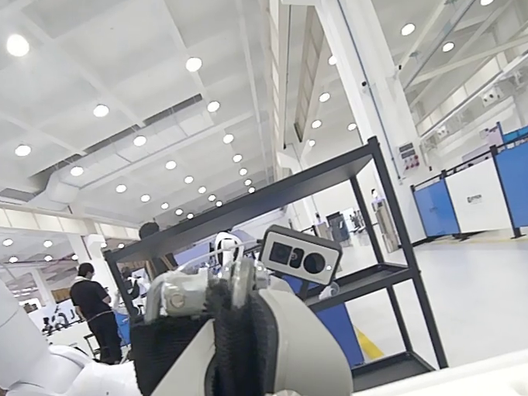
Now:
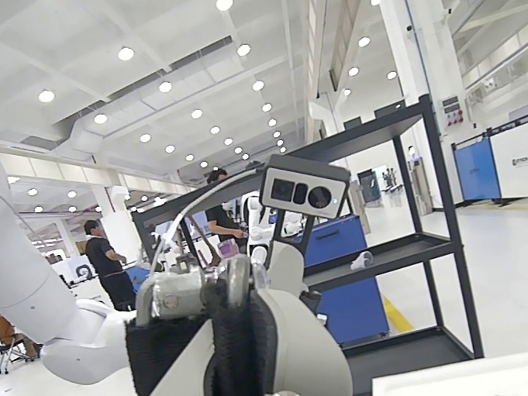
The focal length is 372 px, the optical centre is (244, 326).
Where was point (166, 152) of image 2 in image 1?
[141, 201]
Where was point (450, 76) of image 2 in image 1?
[404, 125]
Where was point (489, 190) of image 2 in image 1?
[449, 226]
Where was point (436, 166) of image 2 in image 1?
[389, 200]
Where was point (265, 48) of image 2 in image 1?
[233, 104]
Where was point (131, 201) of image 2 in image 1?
[107, 249]
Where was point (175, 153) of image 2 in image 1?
[150, 202]
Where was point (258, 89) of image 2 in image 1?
[228, 142]
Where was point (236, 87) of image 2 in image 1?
[208, 140]
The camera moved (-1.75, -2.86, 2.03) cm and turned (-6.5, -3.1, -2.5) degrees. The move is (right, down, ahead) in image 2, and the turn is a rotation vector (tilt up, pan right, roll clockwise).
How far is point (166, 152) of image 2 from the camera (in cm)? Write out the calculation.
Match in image 1: (141, 201)
Lens distortion: small
Corrected for the turn = (141, 201) rotated by (6.5, 3.1, 2.5) degrees = (165, 150)
Shift in y = 150 - 152 = -2 px, too small to triangulate
Estimated depth ~ 693.1 cm
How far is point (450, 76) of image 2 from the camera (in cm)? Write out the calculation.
Match in image 1: (404, 125)
Lens distortion: too large to triangulate
Estimated depth ~ 358.2 cm
